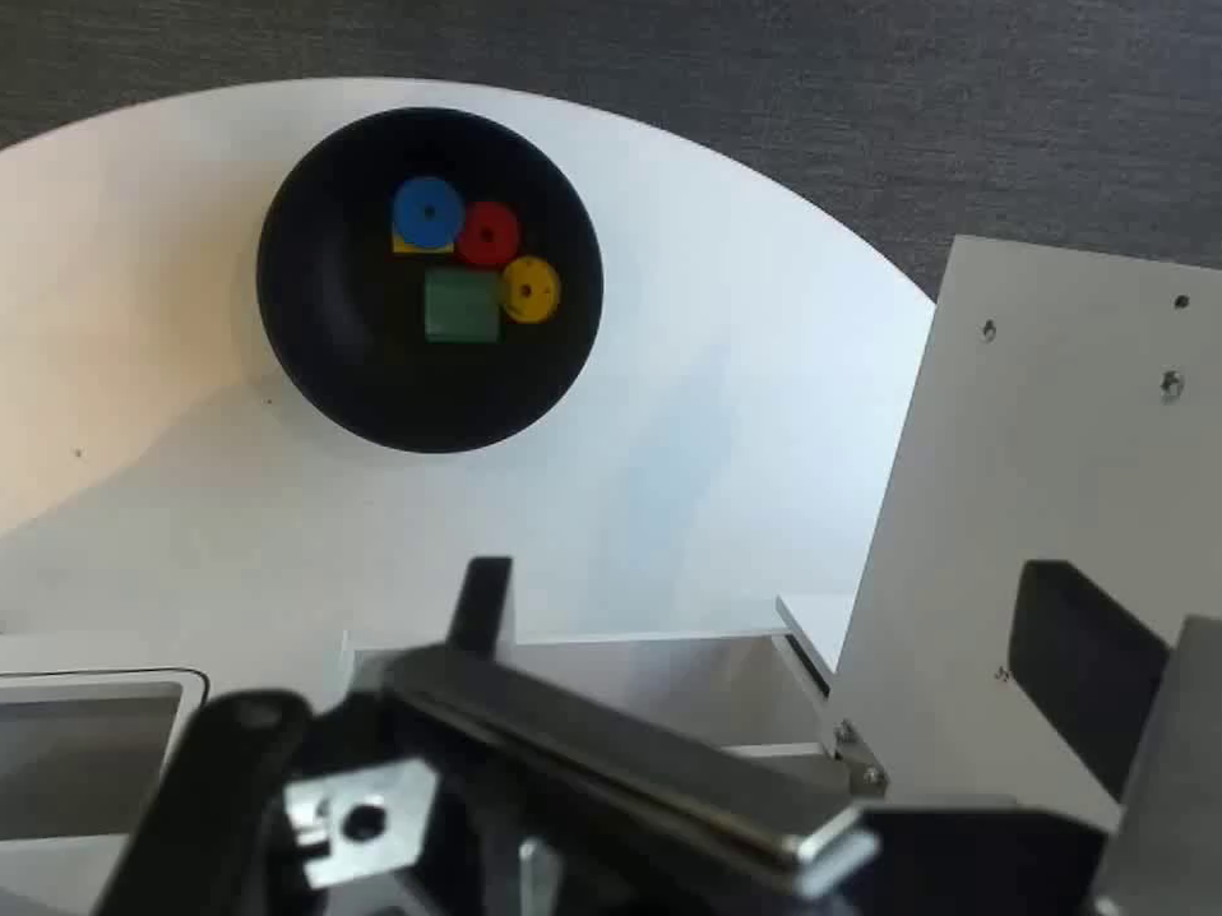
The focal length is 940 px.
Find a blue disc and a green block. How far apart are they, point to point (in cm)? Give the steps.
Blue disc: pixel (426, 209), depth ≈ 48.4 cm
Green block: pixel (461, 292), depth ≈ 49.8 cm
Offset across the image ≈ 4.3 cm
Depth offset = 49.8 − 48.4 = 1.4 cm
Straight-line distance = √(offset across the image² + depth offset²) = √(4.3² + 1.4²) = 4.5 cm
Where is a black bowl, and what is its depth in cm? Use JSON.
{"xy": [431, 397], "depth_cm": 51.4}
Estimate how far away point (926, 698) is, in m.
0.381
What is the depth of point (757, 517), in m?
0.604
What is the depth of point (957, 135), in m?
1.303
